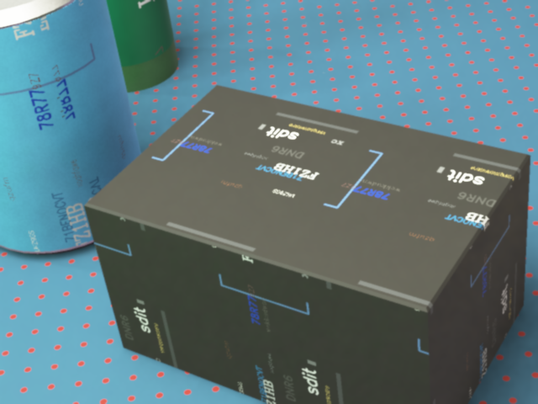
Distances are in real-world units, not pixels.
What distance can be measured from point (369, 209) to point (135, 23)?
0.227 m

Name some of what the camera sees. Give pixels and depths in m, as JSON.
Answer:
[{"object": "box", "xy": [315, 253], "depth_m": 0.309}]

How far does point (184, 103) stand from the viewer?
1.688ft

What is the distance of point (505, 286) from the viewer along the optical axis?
0.349 m

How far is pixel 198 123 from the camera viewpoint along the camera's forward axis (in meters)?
0.373

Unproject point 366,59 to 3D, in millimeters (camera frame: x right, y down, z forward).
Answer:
(49, -72, 528)

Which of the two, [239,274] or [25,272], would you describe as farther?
[25,272]

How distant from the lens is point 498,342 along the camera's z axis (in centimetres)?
35.8

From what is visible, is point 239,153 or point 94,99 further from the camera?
point 94,99

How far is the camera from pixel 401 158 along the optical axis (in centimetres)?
34.2

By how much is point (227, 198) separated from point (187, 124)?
0.158 ft

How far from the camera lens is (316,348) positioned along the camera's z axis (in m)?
0.321

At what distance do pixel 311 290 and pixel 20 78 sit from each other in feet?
0.470

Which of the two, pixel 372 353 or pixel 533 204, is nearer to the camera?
pixel 372 353

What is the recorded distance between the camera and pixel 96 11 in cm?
39.0

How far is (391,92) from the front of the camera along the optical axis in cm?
50.1

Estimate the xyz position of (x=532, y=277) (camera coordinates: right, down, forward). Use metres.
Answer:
(0.098, 0.028, 0.388)

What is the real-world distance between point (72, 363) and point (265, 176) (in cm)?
10.4
